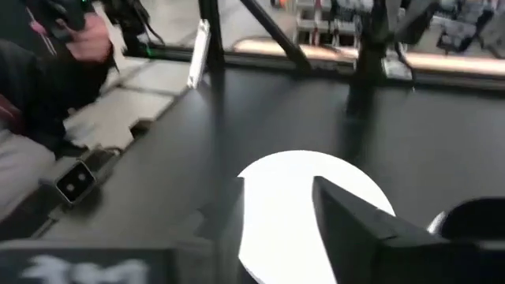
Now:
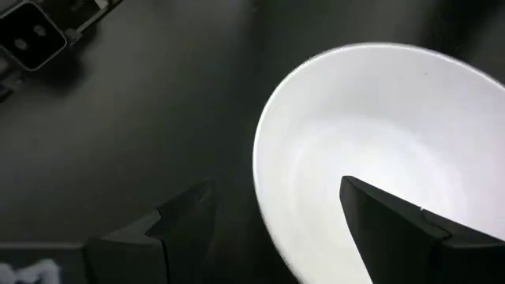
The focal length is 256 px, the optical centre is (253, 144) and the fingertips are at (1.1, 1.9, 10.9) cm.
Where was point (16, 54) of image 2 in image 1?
[66, 193]
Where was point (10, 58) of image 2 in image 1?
[61, 197]
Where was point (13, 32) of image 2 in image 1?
[67, 180]
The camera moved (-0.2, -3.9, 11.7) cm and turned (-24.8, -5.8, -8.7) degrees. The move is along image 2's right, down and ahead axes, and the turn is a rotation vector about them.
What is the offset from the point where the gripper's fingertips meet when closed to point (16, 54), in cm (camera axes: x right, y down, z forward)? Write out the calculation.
In image 1: (66, 193)
Lens distortion: small
Without the rotation = (66, 193) rotated by (24.8, 5.8, 8.7) degrees = (101, 55)
Shift in x = 101 - 16 = 85 px
Pixels from centre = 101 - 253 = -152 px
Depth = (focal length * move right - pixels from centre * move ahead) / shift = (256 * (-0.2) - (-152) * 11.7) / 85 = (-51.2 - (-1778.4)) / 85 = 1727.2 / 85 = 20.3 cm
Right of the camera ≈ -18.9 cm
Down from the camera ≈ -7.3 cm
Offset = (right, down, depth) - fingertips = (-18.9, -7.3, 20.3) - (1.1, 1.9, 10.9) = (-20.0, -9.2, 9.4) cm
Is that point where the fingertips would close? no
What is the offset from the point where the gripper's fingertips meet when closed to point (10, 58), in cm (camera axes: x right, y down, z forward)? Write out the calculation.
In image 1: (61, 197)
Lens distortion: small
Without the rotation = (61, 197) rotated by (24.8, 5.8, 8.7) degrees = (97, 58)
Shift in x = 97 - 10 = 87 px
Pixels from centre = 97 - 253 = -156 px
Depth = (focal length * move right - pixels from centre * move ahead) / shift = (256 * (-0.2) - (-156) * 11.7) / 87 = (-51.2 - (-1825.2)) / 87 = 1774 / 87 = 20.4 cm
Right of the camera = (x - centre x) * depth / focal length = (10 - 253) * 20.4 / 256 = -19.4 cm
Down from the camera = (y - centre y) * depth / focal length = (58 - 144) * 20.4 / 256 = -6.9 cm
Offset = (right, down, depth) - fingertips = (-19.4, -6.9, 20.4) - (1.1, 1.9, 10.9) = (-20.5, -8.8, 9.5) cm
Is that point where the fingertips would close? no
